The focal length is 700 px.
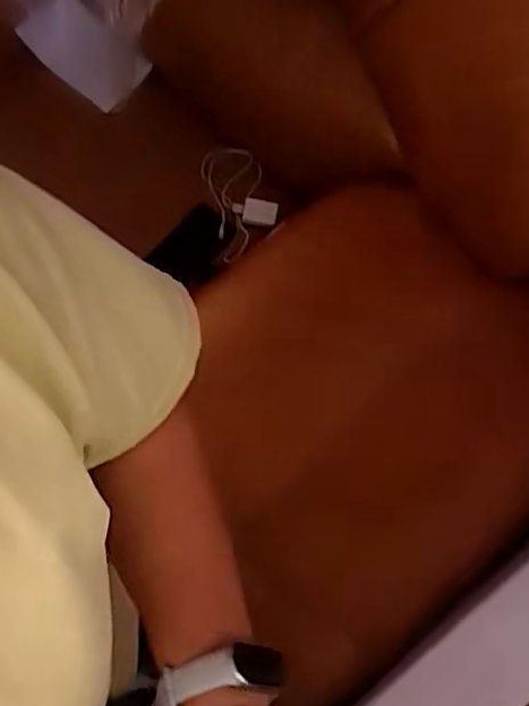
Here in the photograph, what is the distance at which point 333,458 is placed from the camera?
2.660 ft

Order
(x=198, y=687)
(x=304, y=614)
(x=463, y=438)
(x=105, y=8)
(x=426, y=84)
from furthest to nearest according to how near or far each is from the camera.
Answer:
(x=105, y=8) → (x=426, y=84) → (x=304, y=614) → (x=463, y=438) → (x=198, y=687)

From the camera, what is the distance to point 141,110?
4.028ft

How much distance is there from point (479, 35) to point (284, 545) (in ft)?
2.311

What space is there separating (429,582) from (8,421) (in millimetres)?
680

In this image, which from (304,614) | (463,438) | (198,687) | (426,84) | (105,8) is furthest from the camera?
(105,8)

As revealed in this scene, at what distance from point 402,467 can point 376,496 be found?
1.83 inches

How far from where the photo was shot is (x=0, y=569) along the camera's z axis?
9.22 inches

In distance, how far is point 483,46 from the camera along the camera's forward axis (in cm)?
95.7

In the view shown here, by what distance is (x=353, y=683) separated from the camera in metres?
0.813

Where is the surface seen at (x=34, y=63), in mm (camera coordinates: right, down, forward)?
(-413, -518, 1275)

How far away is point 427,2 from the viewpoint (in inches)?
36.34

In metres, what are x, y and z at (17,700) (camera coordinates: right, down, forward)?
(-0.090, 0.127, 0.251)

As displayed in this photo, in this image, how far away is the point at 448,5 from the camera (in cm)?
91.4

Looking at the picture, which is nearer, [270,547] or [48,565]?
[48,565]

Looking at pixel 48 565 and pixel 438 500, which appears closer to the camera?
pixel 48 565

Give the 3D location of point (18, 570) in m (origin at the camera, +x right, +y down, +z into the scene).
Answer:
(-0.085, 0.076, 0.240)

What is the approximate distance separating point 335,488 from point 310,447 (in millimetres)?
55

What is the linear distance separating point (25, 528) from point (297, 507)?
2.032 ft

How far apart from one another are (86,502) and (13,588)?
1.60 inches

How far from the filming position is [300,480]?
2.721 ft

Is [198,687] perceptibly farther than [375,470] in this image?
No

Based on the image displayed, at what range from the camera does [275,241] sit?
108.6 centimetres
